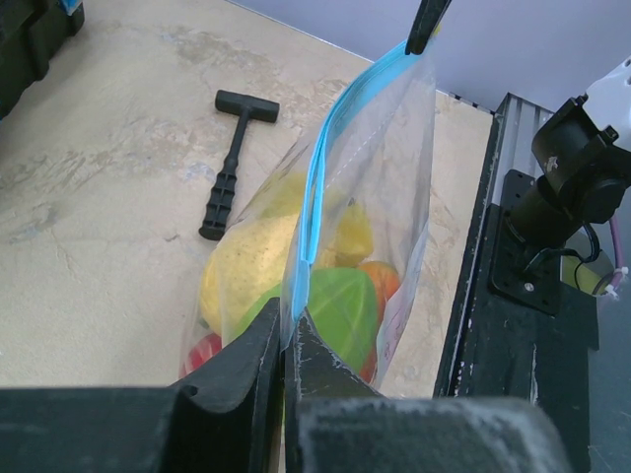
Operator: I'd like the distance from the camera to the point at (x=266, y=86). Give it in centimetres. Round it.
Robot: 55
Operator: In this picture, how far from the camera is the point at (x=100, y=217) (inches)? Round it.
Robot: 15
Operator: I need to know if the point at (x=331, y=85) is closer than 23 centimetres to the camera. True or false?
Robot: False
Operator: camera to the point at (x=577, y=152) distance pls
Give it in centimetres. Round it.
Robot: 36
